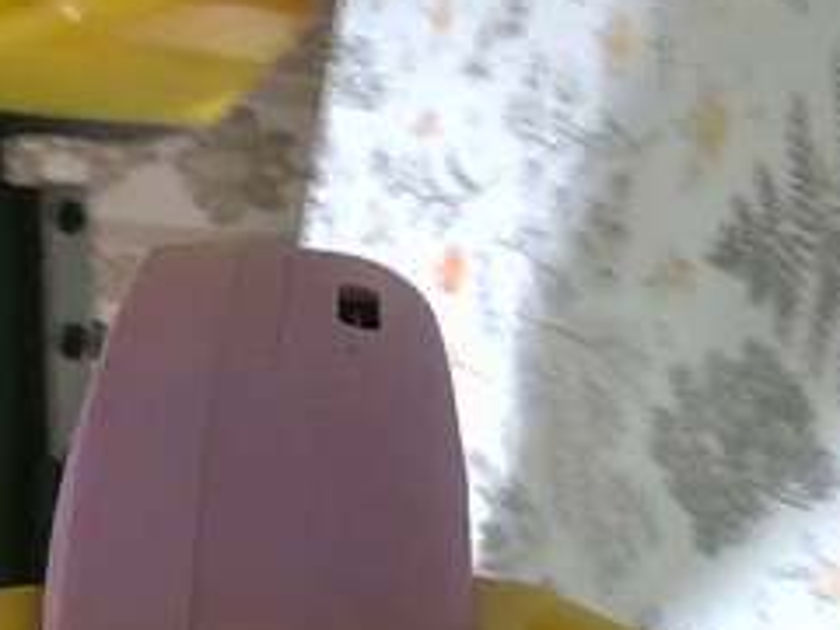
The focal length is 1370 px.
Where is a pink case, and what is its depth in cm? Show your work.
Location: (257, 603)
Edge pixels: (47, 591), (470, 591)
Apparent span = 470 - 47 = 423 px
True span ≈ 2.5 cm
Depth = focal length * true span / apparent span = 1370 * 2.5 / 423 = 8.1 cm
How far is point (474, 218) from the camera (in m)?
0.51
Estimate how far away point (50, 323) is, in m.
0.21
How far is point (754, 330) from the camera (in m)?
0.34
